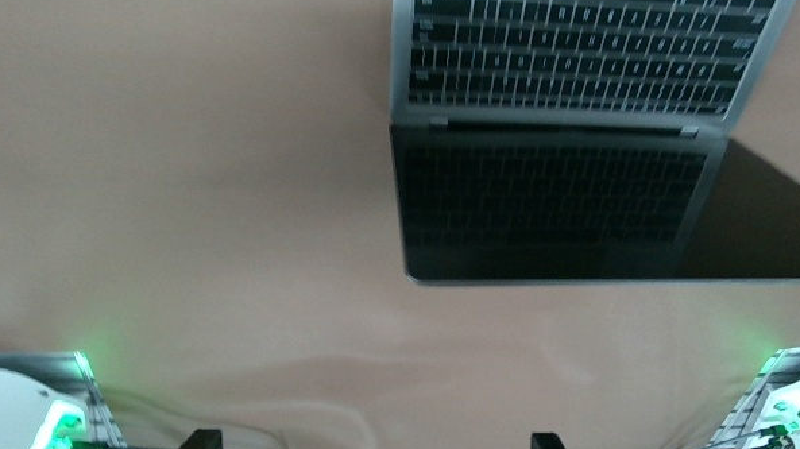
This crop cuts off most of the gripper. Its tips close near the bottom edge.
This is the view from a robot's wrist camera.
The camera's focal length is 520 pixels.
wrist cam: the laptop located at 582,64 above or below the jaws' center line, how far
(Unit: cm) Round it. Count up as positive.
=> 18
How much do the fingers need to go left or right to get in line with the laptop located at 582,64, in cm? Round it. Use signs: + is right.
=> 14
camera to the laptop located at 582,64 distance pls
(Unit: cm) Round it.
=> 41
